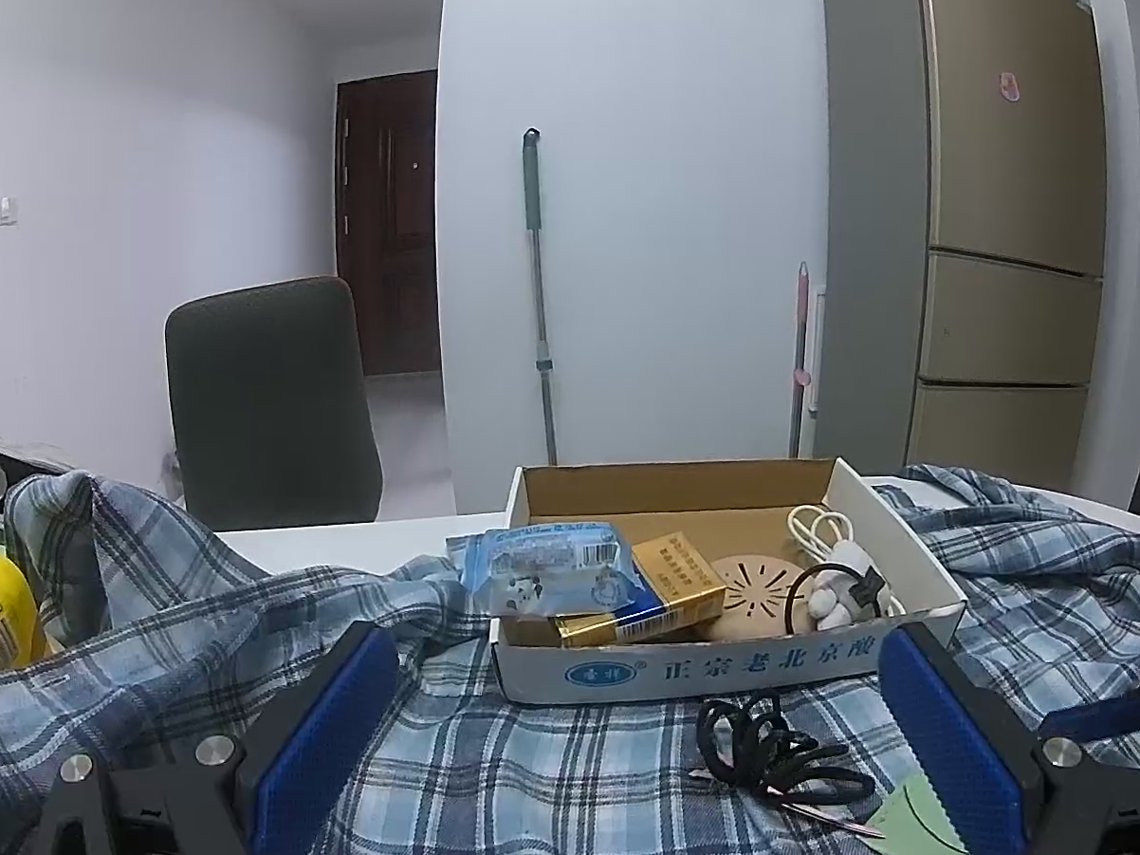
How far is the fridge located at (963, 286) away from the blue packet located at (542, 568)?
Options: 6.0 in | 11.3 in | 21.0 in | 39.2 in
39.2 in
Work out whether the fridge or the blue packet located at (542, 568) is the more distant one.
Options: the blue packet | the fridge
the fridge
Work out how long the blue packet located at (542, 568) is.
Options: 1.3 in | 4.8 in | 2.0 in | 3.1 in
3.1 in
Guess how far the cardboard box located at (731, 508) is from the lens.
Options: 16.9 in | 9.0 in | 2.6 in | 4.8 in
16.9 in
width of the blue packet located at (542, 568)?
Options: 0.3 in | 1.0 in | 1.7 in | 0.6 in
1.7 in
